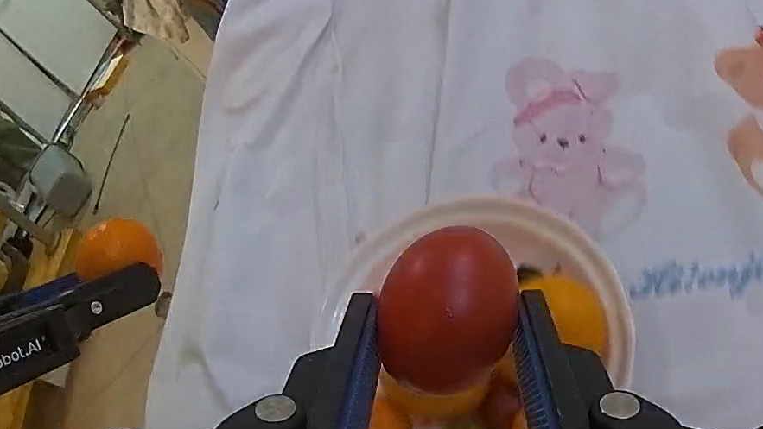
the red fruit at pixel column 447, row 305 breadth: 3.0 cm
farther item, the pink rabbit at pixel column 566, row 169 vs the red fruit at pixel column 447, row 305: the pink rabbit
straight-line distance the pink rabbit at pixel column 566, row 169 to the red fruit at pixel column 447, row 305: 26.6 cm
